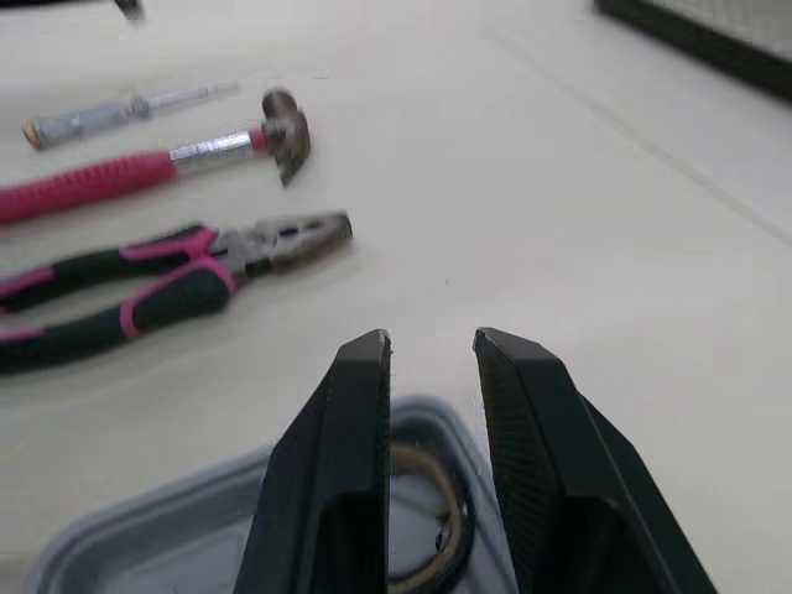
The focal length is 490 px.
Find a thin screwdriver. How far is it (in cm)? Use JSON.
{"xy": [51, 130], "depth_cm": 29.3}
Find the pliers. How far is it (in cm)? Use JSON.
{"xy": [207, 262], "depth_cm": 19.9}
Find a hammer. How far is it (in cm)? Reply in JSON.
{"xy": [281, 136], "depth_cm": 26.3}
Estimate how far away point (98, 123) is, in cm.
30.3
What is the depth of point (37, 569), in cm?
12.0
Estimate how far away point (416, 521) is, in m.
0.14
